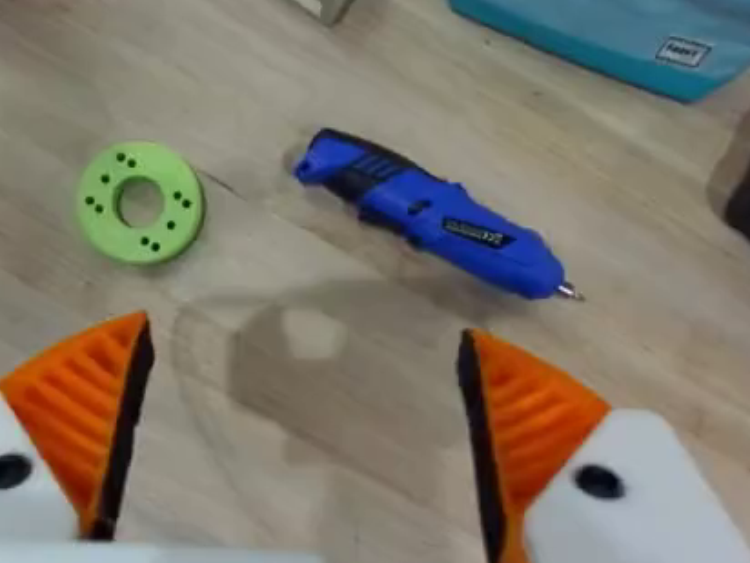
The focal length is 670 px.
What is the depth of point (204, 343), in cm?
49.8
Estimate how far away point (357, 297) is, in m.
0.501
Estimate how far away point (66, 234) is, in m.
0.496
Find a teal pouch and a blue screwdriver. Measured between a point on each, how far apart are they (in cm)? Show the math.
Teal pouch: at (670, 33), depth ≈ 45.6 cm
Blue screwdriver: at (415, 204), depth ≈ 46.1 cm
Difference in the image plane ≈ 20.9 cm
Depth difference = 46.1 − 45.6 = 0.5 cm
Straight-line distance = √(difference in the image plane² + depth difference²) = √(20.9² + 0.5²) = 20.9 cm
